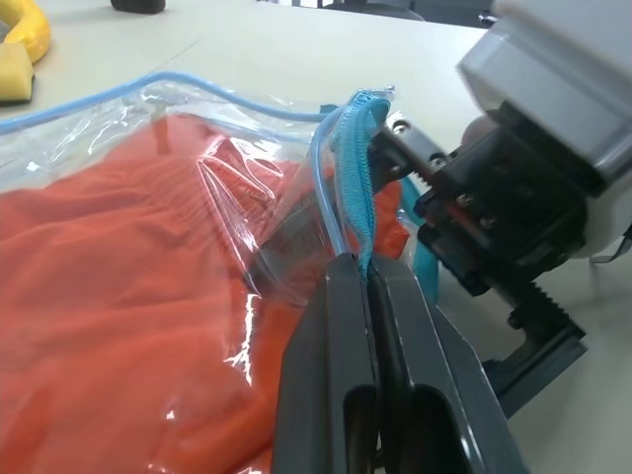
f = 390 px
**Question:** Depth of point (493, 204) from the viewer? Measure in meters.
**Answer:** Approximately 0.120 meters.

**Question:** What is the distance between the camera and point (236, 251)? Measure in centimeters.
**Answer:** Approximately 14.1 centimeters.

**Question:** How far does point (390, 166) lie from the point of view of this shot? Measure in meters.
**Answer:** Approximately 0.148 meters.

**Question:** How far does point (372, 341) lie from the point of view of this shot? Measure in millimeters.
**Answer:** Approximately 64 millimeters.

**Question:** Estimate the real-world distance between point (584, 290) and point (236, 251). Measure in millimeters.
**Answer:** Approximately 191 millimeters.

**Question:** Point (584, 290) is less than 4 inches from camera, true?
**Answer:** Nope.

